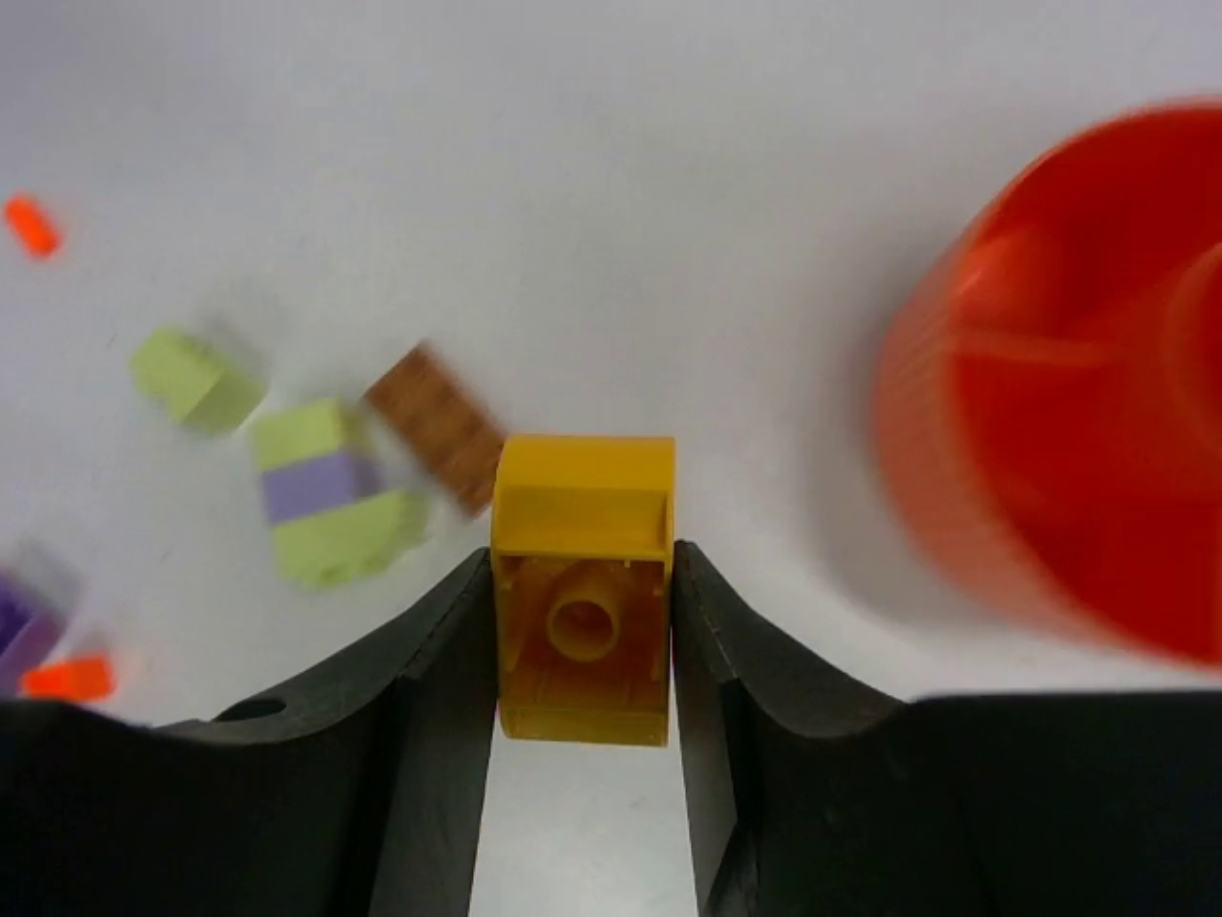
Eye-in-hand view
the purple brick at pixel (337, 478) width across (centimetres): 1.8
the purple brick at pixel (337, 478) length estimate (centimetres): 3.9
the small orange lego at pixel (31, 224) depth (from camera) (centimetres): 30.6
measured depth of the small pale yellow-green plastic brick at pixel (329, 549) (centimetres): 25.3
